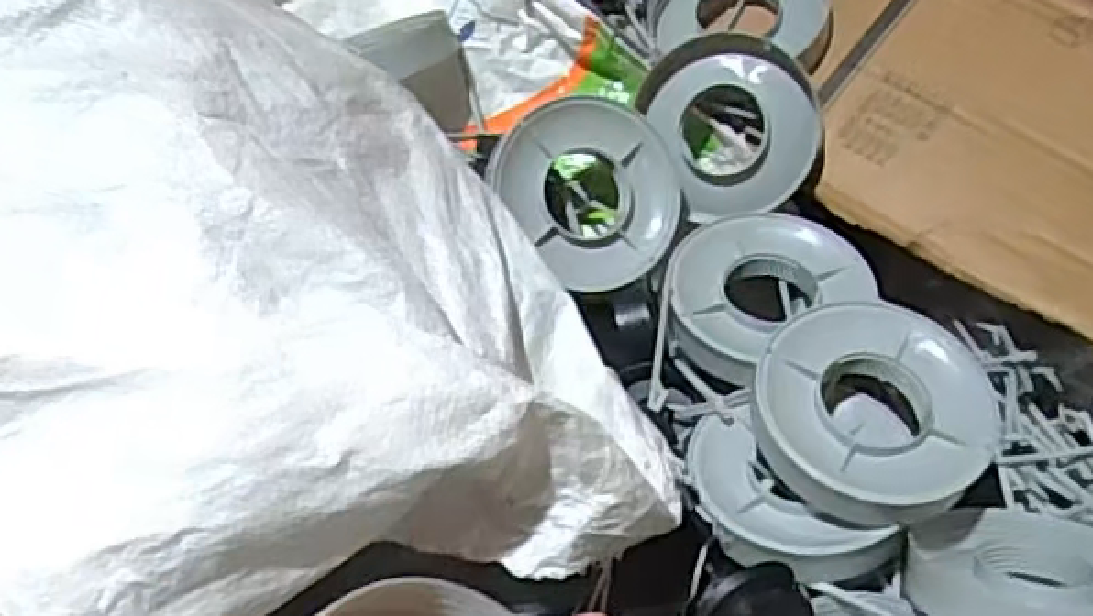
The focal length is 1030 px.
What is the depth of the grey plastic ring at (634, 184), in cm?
82.0
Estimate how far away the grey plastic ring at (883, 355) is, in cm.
69.2
